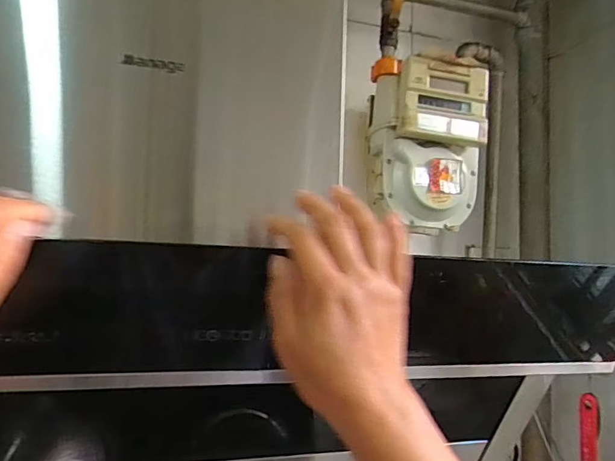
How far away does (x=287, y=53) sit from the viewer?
3.408ft

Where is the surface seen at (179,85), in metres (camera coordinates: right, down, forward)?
(-0.339, -0.382, 1.247)

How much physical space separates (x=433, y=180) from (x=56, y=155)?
0.800 meters

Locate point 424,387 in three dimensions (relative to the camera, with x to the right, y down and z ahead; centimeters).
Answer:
(27.2, 36.4, 109.7)

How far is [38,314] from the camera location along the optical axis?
68.1 cm

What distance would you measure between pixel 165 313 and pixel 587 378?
0.643 m

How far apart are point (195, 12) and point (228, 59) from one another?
0.518 feet

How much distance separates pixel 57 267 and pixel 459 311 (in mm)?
1220

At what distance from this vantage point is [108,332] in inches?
27.94

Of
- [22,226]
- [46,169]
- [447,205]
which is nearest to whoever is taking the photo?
[22,226]

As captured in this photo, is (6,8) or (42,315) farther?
(6,8)

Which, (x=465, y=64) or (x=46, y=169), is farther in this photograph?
(x=46, y=169)

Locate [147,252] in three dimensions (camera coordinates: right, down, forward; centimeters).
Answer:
(-24.6, 3.4, 72.4)

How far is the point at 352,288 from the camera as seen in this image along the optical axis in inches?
11.49

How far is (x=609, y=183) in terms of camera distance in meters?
0.779

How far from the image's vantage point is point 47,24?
93.4 centimetres

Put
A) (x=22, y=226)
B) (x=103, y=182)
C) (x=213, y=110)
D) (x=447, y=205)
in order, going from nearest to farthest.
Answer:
1. (x=22, y=226)
2. (x=447, y=205)
3. (x=213, y=110)
4. (x=103, y=182)

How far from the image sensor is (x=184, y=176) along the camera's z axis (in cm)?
122.6

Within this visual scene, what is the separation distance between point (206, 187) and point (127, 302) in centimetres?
48.2

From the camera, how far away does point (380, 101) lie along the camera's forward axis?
73.0cm

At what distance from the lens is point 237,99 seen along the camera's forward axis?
44.30 inches

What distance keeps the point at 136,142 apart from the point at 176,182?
21.8 centimetres

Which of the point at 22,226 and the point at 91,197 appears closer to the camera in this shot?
the point at 22,226
